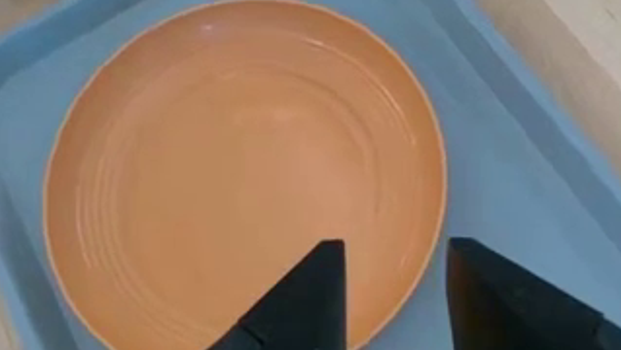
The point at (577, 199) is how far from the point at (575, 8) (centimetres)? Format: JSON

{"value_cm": 14.0}

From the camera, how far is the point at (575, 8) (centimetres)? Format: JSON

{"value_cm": 43.2}

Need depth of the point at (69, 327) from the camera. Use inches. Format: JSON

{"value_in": 15.8}

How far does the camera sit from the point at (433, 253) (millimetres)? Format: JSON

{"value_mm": 390}

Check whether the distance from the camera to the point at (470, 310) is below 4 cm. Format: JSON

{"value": false}

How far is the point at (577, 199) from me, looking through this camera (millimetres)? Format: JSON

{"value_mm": 388}

